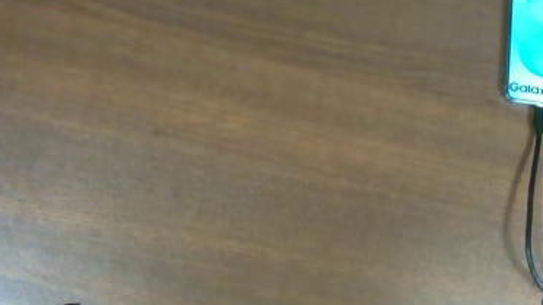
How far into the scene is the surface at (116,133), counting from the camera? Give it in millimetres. approx. 411 millimetres
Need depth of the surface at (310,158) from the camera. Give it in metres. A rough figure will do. approx. 0.41 metres
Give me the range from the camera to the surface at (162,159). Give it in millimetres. approx. 407 millimetres
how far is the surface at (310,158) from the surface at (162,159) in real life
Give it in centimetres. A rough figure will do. approx. 12 centimetres
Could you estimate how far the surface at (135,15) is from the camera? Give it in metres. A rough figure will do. approx. 0.43 metres
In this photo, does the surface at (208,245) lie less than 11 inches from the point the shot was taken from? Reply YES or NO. NO
